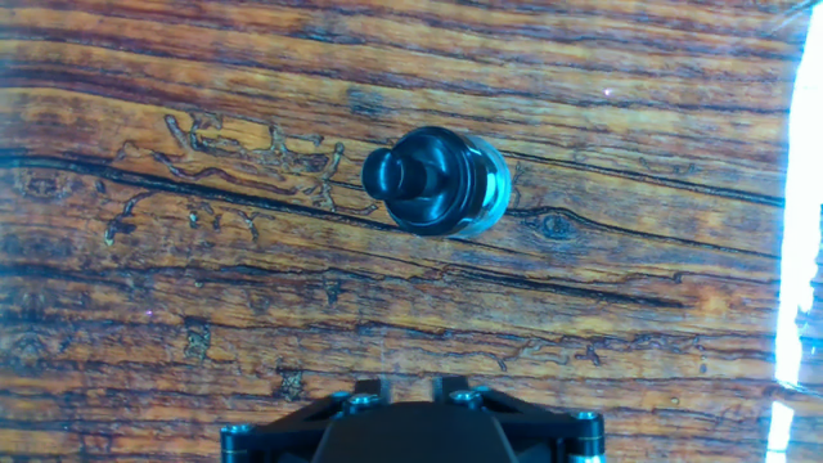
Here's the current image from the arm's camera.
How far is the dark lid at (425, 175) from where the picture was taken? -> 323 mm
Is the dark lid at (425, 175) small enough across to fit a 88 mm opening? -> yes
